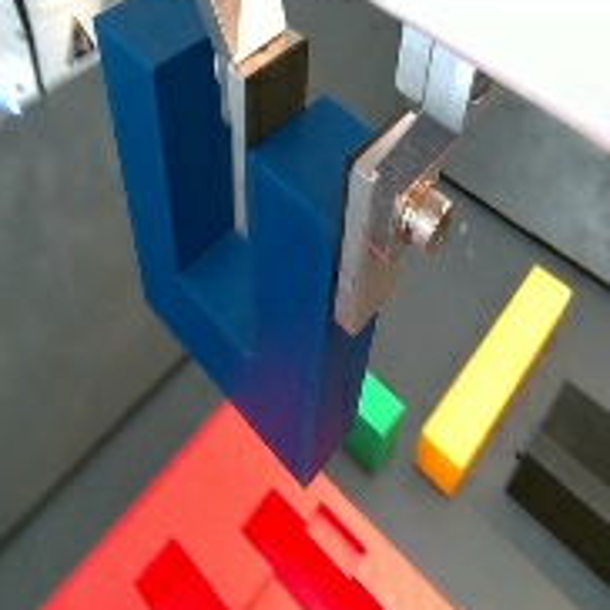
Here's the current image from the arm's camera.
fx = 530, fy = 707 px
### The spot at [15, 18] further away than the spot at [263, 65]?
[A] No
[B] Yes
[B] Yes

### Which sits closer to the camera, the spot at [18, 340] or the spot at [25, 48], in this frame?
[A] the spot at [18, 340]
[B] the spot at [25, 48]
[A] the spot at [18, 340]

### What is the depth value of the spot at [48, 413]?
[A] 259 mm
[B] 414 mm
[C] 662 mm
[B] 414 mm

